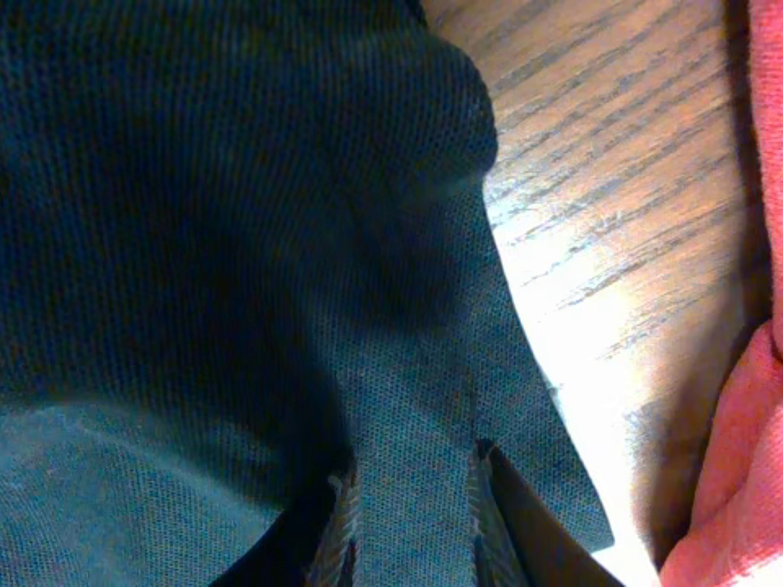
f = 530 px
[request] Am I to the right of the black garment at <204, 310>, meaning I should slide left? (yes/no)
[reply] yes
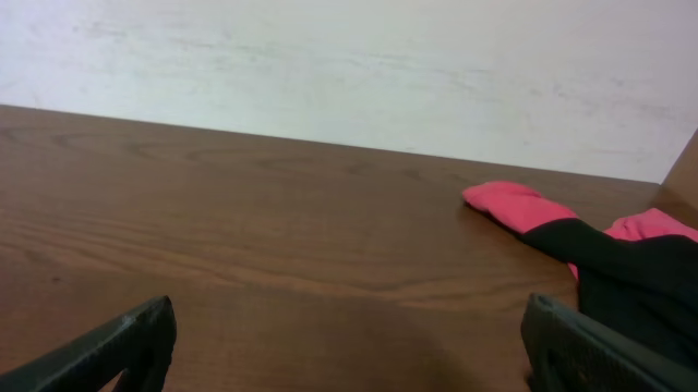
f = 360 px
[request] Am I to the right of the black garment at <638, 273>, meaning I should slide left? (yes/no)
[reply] no
